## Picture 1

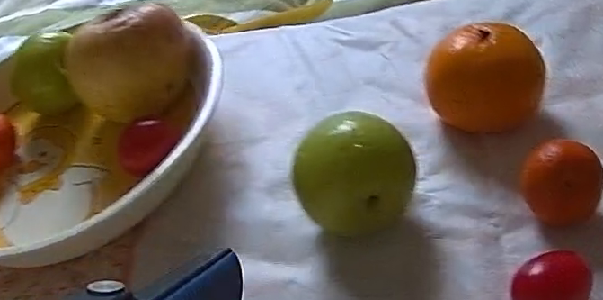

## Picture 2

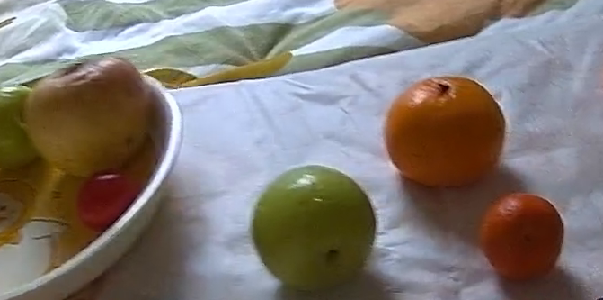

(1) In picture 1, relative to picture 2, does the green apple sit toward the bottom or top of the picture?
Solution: top
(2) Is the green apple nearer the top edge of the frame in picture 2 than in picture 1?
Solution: no
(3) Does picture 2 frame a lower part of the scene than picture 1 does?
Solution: no
